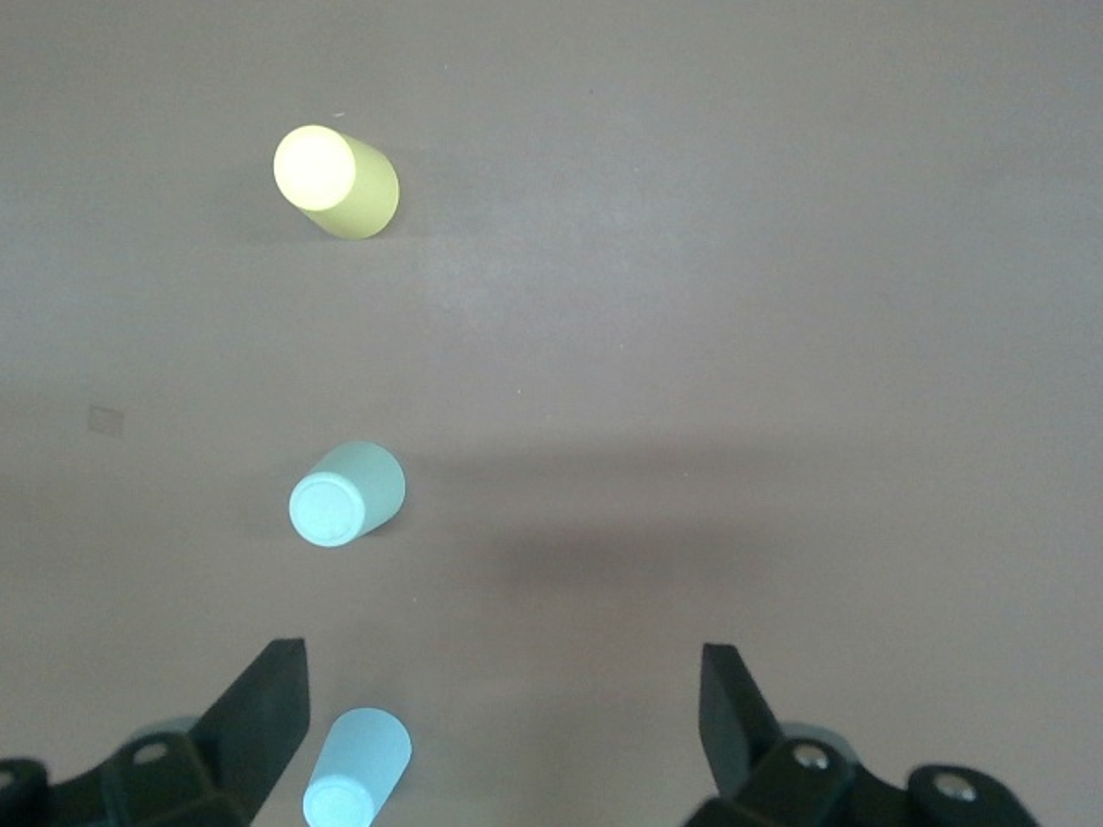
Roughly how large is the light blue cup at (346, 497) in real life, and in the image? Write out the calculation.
True span ≈ 9.6 cm
Edges: (306, 538), (390, 454)
Span in pixels = √((390 - 306)² + (538 - 454)²) = 119 px
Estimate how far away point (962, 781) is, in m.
0.096
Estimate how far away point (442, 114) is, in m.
0.524
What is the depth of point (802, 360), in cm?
54.1
